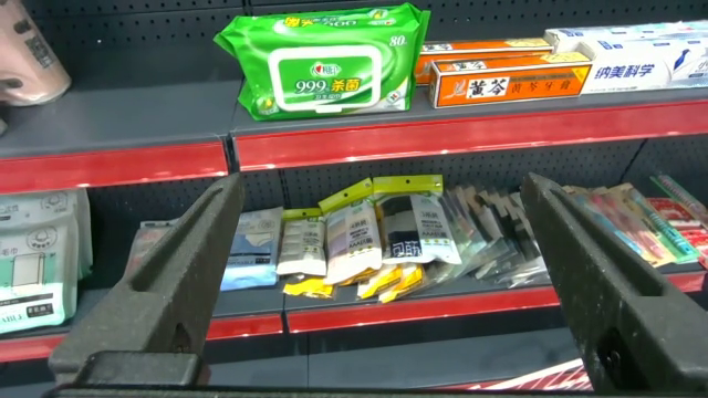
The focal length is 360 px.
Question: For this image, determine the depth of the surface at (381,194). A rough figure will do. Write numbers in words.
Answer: eighty centimetres

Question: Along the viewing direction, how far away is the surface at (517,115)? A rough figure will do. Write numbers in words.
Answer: forty-two centimetres

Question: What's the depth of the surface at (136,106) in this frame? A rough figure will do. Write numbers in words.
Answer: forty-seven centimetres

